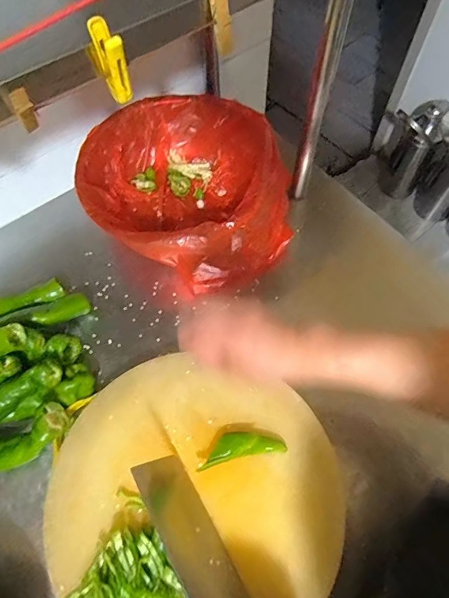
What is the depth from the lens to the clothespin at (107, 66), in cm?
30.3
